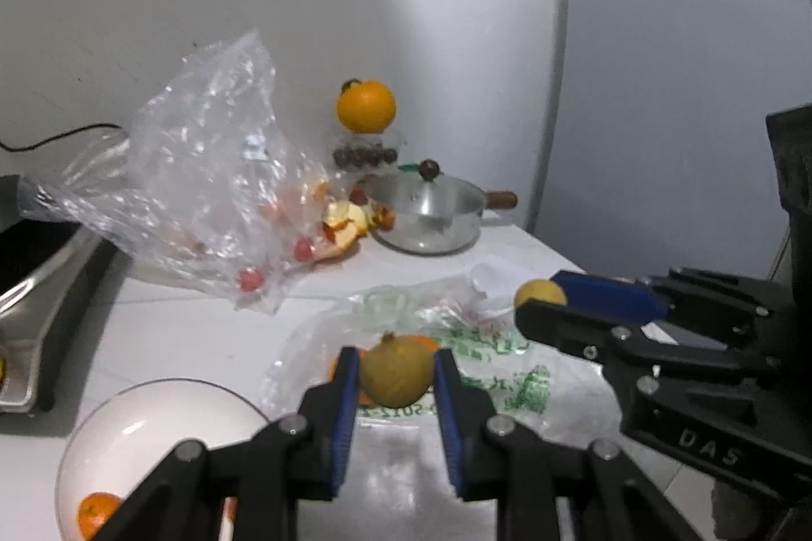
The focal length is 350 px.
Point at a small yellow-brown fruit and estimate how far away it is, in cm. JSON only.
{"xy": [397, 389], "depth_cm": 10.8}
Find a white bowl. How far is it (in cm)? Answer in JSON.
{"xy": [129, 417], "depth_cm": 18.4}
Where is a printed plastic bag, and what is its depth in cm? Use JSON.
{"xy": [511, 389], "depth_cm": 25.8}
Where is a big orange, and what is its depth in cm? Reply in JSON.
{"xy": [366, 106], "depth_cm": 49.6}
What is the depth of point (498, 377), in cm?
26.7
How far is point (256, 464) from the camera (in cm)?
6.2
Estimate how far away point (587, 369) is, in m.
0.268
